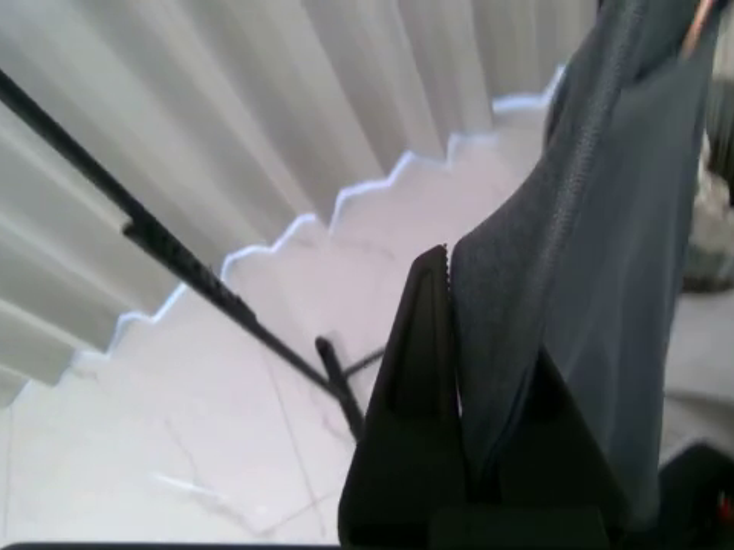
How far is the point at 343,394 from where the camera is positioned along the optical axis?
116.5 centimetres

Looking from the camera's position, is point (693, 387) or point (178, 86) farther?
point (178, 86)

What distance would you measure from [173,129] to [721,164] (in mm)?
1299

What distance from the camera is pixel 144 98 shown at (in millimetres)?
1145

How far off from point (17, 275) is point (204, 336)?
47.4 cm

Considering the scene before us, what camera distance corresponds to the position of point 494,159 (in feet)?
4.891

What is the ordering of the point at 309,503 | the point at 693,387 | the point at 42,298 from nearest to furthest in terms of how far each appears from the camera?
1. the point at 693,387
2. the point at 309,503
3. the point at 42,298

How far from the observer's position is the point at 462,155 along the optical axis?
5.051ft

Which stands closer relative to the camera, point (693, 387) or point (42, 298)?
point (693, 387)

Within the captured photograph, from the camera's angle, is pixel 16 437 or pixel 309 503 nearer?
pixel 309 503

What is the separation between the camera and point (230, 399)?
1346 mm

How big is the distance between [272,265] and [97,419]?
0.645 metres

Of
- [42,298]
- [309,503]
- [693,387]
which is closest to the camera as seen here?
[693,387]

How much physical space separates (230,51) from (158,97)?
7.53 inches

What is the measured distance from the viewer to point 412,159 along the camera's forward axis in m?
1.585

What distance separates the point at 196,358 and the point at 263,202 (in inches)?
19.02

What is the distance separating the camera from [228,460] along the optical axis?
125.5cm

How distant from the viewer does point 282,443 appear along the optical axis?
4.045 feet

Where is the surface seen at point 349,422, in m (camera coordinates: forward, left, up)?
(1.163, 0.038, -0.344)

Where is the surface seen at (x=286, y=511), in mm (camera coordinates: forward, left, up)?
(1142, 180, -537)

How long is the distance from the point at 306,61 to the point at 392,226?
508 millimetres

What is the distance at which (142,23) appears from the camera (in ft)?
3.410

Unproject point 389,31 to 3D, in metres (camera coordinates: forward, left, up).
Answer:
(1.213, -0.056, 0.594)
